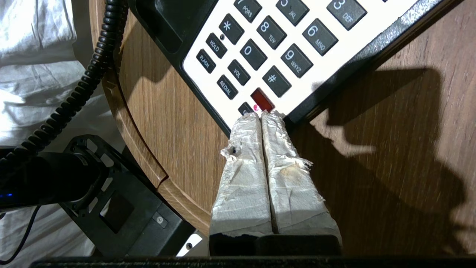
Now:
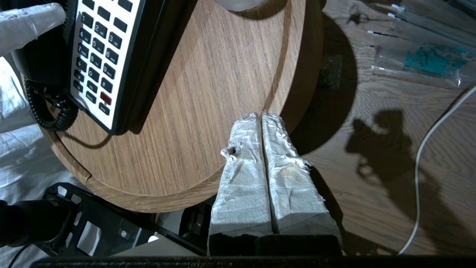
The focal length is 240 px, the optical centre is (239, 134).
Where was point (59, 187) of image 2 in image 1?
[89, 141]
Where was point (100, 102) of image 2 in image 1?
[245, 103]
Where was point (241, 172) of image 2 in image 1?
on the gripper
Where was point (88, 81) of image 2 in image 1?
[235, 61]
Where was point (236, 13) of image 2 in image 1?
out of view
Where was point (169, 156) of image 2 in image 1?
hidden
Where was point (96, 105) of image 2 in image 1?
[234, 102]
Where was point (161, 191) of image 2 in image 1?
hidden
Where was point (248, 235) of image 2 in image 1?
on the gripper
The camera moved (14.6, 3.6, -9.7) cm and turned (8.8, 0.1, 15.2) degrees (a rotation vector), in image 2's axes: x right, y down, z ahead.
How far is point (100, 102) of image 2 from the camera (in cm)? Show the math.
In image 1: (245, 103)
Lens distortion: small
Corrected for the turn = (245, 103) rotated by (-8.8, -0.1, -15.2) degrees = (241, 139)
Disparity in x = 241 − 100 = 141 px
Pixels from centre = 241 − 239 = 2 px
Depth = (focal length × move right − pixels from centre × move ahead) ÷ disparity = (240 × 14.6 − 2 × (-9.7)) ÷ 141 = (3504 − (-19.4)) ÷ 141 = 3523.4 ÷ 141 = 25.0 cm
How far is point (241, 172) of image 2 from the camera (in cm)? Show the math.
In image 1: it moves with the camera, so can't triangulate
Depth ≈ 9.1 cm
